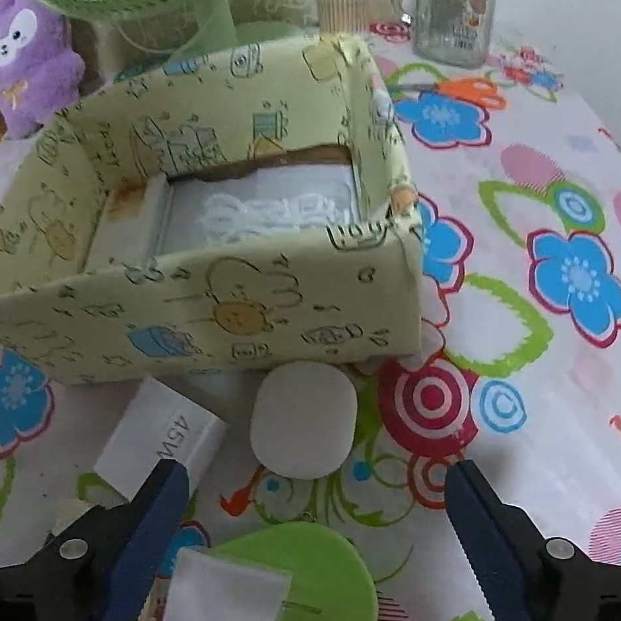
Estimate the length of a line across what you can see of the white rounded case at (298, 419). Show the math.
True size ~ 4.7 cm
Opposite edges: (252, 412), (354, 428)
Size in pixels = sqrt((354 - 252)**2 + (428 - 412)**2) = 103 px
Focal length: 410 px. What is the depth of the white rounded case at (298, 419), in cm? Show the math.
Distance from the camera = focal length * true size / size in pixels = 410 * 4.7 / 103 = 18.7 cm
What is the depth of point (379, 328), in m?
0.155
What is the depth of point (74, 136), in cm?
19.5
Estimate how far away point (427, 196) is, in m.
0.240
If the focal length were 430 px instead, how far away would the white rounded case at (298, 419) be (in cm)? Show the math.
Distance from the camera = focal length * true size / size in pixels = 430 * 4.7 / 103 = 19.6 cm
